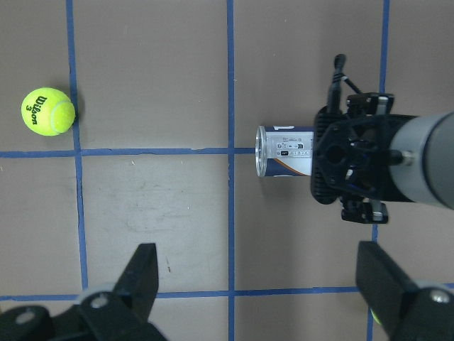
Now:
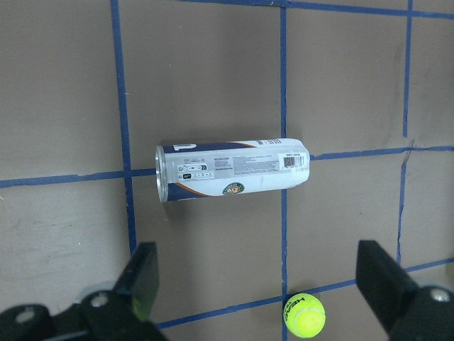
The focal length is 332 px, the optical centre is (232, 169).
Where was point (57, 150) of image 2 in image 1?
[176, 127]
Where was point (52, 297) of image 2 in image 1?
[163, 250]
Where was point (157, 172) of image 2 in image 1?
[257, 150]
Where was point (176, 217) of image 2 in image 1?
[271, 194]
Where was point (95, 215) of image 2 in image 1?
[202, 185]
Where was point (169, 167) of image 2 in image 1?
[269, 144]
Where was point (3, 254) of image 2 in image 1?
[130, 209]
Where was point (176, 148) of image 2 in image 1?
[276, 128]
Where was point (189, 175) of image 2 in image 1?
[286, 152]
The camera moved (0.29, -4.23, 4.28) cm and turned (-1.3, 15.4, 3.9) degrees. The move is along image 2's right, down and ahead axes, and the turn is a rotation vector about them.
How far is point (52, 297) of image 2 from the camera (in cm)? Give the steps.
Same point in image 1: (163, 250)
Lens distortion: small
Corrected for the turn = (163, 250) rotated by (1.3, -15.4, -3.9) degrees = (69, 258)
Parallax in y = 258 - 297 = -39 px
Pixels from centre = 258 - 169 = 89 px
Depth = (focal length · move down - pixels from centre · move ahead) / parallax = (332 · (-4.23) - 89 · 4.28) / (-39) = (-1404.36 - 380.92) / (-39) = -1785.28 / (-39) = 45.8 cm
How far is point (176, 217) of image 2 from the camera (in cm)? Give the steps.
Same point in image 1: (271, 194)
Lens distortion: small
Corrected for the turn = (271, 194) rotated by (1.3, -15.4, -3.9) degrees = (183, 187)
Parallax in y = 187 - 217 = -30 px
Pixels from centre = 187 - 169 = 18 px
Depth = (focal length · move down - pixels from centre · move ahead) / parallax = (332 · (-4.23) - 18 · 4.28) / (-30) = (-1404.36 - 77.04) / (-30) = -1481.4 / (-30) = 49.4 cm
